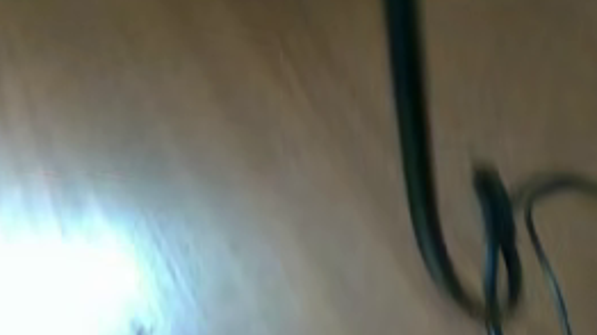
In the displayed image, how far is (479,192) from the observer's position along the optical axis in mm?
435

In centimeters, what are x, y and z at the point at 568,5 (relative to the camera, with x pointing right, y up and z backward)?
(16.3, 9.8, -45.0)

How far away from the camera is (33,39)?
0.68 m

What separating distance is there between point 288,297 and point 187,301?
0.08 meters

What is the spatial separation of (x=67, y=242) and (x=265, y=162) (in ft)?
0.58

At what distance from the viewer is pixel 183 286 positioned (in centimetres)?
50.6

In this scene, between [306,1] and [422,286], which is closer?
[422,286]

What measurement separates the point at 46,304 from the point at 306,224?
0.22 meters

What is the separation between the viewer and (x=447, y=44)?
47.8cm

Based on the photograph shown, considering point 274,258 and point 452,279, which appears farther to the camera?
point 274,258

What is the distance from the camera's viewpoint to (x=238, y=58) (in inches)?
21.79

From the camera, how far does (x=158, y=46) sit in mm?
597

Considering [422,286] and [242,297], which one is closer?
[422,286]

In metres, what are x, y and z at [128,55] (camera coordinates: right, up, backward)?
(-0.142, 0.093, -0.608)

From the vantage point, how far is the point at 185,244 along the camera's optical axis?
1.696 feet

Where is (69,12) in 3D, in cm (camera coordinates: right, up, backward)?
(-21.0, 14.2, -66.5)

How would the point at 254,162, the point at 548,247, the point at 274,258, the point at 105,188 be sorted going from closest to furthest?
the point at 548,247
the point at 274,258
the point at 254,162
the point at 105,188

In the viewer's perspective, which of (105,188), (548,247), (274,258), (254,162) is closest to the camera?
(548,247)

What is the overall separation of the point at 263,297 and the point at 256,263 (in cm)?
2.3

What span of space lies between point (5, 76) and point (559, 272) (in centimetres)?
51.4

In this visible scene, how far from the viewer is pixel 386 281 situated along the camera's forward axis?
44.2cm

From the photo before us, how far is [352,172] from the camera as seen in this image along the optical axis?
47.7 centimetres

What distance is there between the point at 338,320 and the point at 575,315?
133 millimetres
